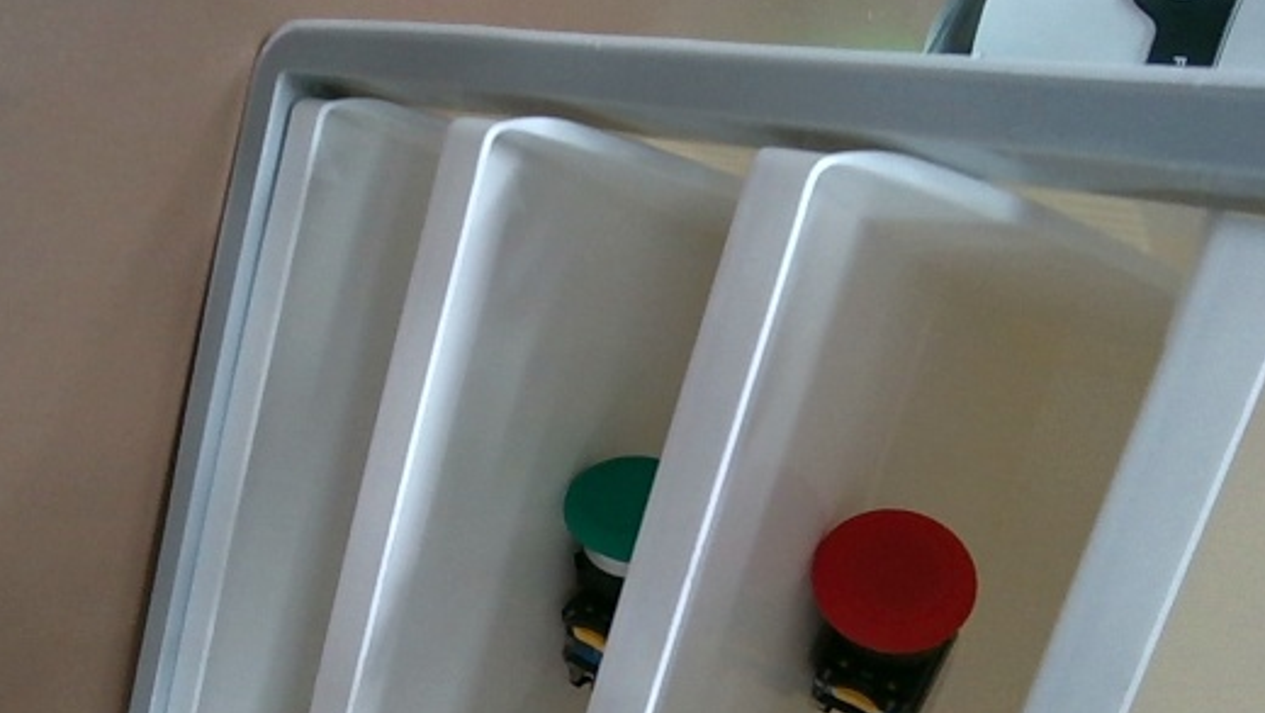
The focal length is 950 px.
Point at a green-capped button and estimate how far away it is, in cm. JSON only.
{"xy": [609, 495], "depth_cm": 24.7}
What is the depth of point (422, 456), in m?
0.20
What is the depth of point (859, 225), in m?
0.17
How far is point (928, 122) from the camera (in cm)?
14.3
